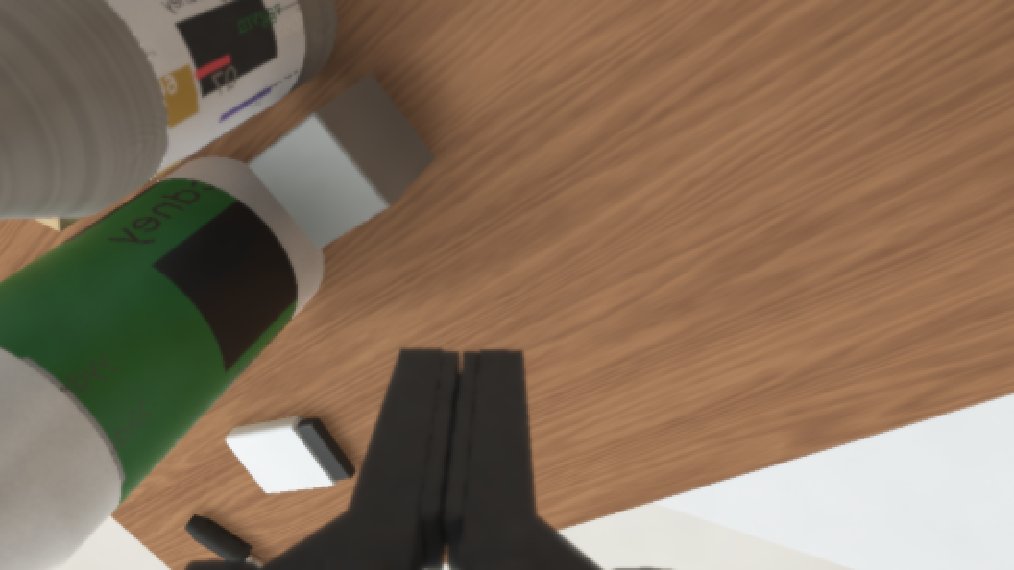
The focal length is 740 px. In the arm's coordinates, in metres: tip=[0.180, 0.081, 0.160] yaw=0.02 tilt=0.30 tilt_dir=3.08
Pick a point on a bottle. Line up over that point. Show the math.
Bottle: pixel (102, 62)
Where the gripper would land: (594, 141)
Error right in the picture ≈ -0.071 m
Error up in the picture ≈ 0.036 m
Picture right, in the arm's axes = (cos(yaw), sin(yaw)) = (cos(0.02), sin(0.02)) = (1.000, 0.020)
Picture up, in the arm's axes = (-sin(yaw), cos(yaw)) = (-0.020, 1.000)
Move = error right × picture right + error up × picture up = -0.071 × (1.000, 0.020) + 0.036 × (-0.020, 1.000) = (-0.072, 0.035) m
Target = tip + move = (0.180, 0.081) + (-0.072, 0.035) = (0.108, 0.116) m
Distance to move = √((-0.072)² + 0.035²) = 0.080 m
Lined up before the move (within 0.02 m)? 0.080 ≥ 0.02, so no
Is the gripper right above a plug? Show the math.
Plug: pixel (290, 453)
Where the gripper would land: (594, 141)
Error right in the picture ≈ -0.107 m
Error up in the picture ≈ -0.144 m
Picture right, in the arm's axes = (cos(yaw), sin(yaw)) = (cos(0.02), sin(0.02)) = (1.000, 0.020)
Picture up, in the arm's axes = (-sin(yaw), cos(yaw)) = (-0.020, 1.000)
Move = error right × picture right + error up × picture up = -0.107 × (1.000, 0.020) + (-0.144) × (-0.020, 1.000) = (-0.104, -0.146) m
Target = tip + move = (0.180, 0.081) + (-0.104, -0.146) = (0.076, -0.065) m
Distance to move = √((-0.104)² + (-0.146)²) = 0.179 m
Lined up (within 0.02 m)? 0.179 ≥ 0.02, so no
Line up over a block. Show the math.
Block: pixel (344, 162)
Where the gripper would land: (594, 141)
Error right in the picture ≈ -0.054 m
Error up in the picture ≈ -0.001 m
Picture right, in the arm's axes = (cos(yaw), sin(yaw)) = (cos(0.02), sin(0.02)) = (1.000, 0.020)
Picture up, in the arm's axes = (-sin(yaw), cos(yaw)) = (-0.020, 1.000)
Move = error right × picture right + error up × picture up = -0.054 × (1.000, 0.020) + (-0.001) × (-0.020, 1.000) = (-0.054, -0.002) m
Target = tip + move = (0.180, 0.081) + (-0.054, -0.002) = (0.126, 0.079) m
Distance to move = √((-0.054)² + (-0.002)²) = 0.054 m
Lined up before the move (within 0.02 m)? 0.054 ≥ 0.02, so no
